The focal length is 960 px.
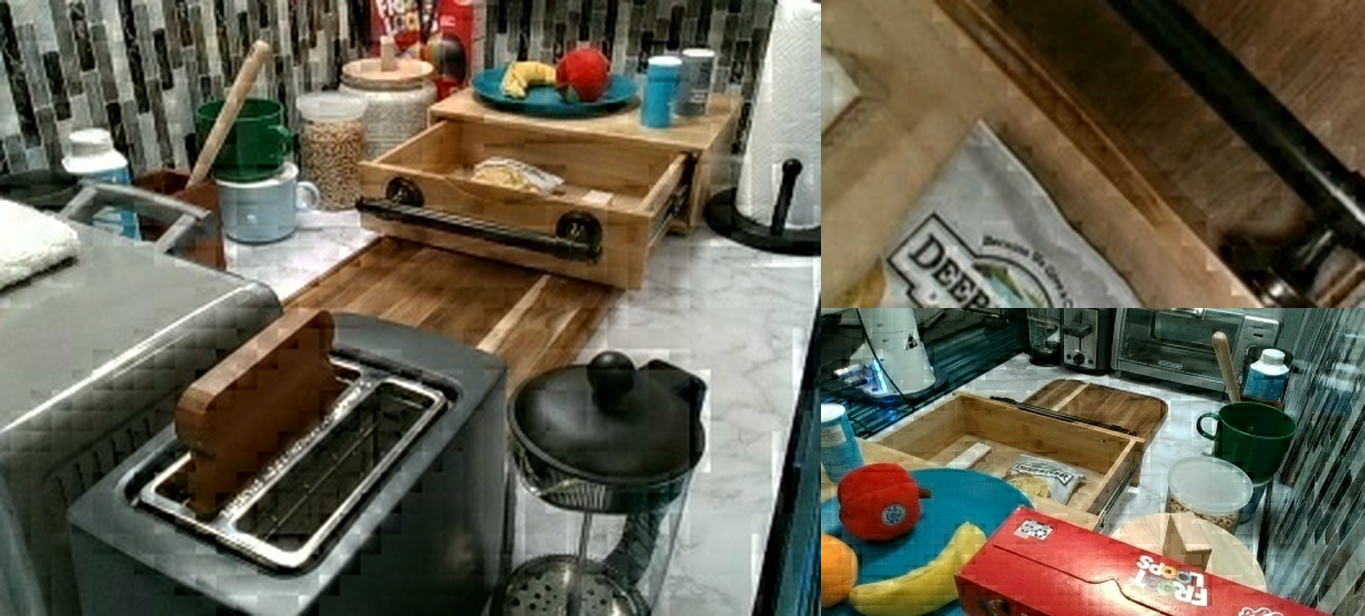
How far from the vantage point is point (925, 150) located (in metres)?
0.45

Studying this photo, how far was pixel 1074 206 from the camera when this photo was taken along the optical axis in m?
0.43

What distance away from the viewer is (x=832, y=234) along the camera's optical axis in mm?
461

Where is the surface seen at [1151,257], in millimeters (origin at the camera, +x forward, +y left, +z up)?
(425, -26, -45)

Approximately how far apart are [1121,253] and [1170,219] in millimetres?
80

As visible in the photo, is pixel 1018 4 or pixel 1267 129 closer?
pixel 1267 129

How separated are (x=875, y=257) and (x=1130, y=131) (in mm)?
124

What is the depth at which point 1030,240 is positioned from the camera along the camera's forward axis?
0.42 metres

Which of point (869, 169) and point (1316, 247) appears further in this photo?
point (869, 169)

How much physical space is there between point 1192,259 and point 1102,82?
13.3cm

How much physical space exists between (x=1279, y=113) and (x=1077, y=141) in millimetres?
79

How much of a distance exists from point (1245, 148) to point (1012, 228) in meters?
0.11

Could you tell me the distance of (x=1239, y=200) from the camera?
0.44 metres

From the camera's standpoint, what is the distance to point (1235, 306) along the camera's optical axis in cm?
34.5

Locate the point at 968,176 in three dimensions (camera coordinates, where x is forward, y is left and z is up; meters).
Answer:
(0.430, 0.052, -0.009)

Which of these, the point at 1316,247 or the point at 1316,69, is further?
the point at 1316,69

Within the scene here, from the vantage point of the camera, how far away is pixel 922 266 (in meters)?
0.42

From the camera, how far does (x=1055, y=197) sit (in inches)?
17.00

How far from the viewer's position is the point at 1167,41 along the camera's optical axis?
0.38 metres

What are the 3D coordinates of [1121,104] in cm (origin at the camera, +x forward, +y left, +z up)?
(45.4, -1.3, 2.3)

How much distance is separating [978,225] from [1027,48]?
0.08 metres
